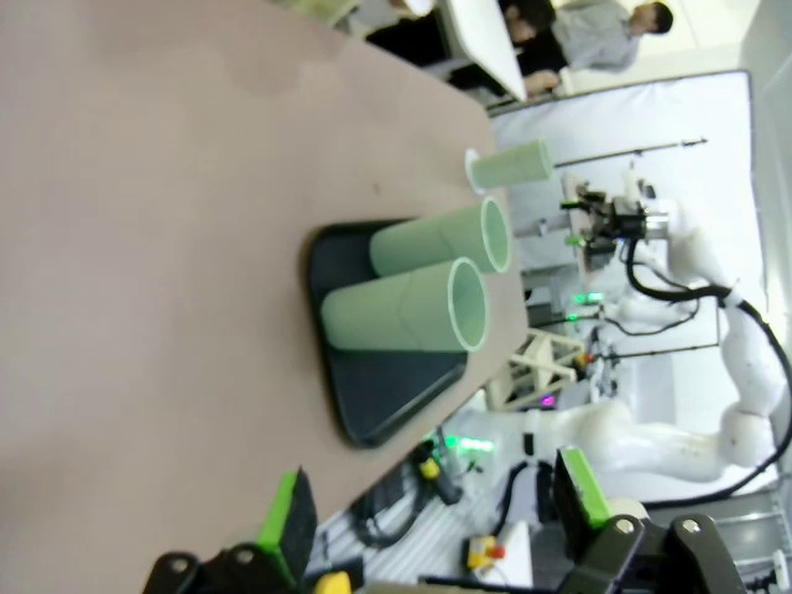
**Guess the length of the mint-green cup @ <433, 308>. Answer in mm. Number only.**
172

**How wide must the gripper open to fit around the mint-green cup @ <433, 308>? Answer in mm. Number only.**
72

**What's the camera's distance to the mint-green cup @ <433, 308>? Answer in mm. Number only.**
388

